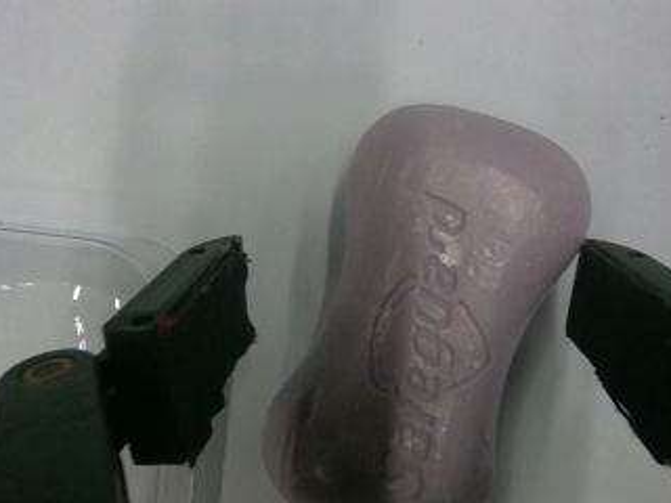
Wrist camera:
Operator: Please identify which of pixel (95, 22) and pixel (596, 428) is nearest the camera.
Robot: Pixel (596, 428).
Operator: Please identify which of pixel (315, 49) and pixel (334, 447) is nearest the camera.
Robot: Pixel (334, 447).
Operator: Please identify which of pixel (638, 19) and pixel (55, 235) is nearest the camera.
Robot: Pixel (638, 19).
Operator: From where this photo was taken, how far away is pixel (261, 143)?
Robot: 0.122 meters.
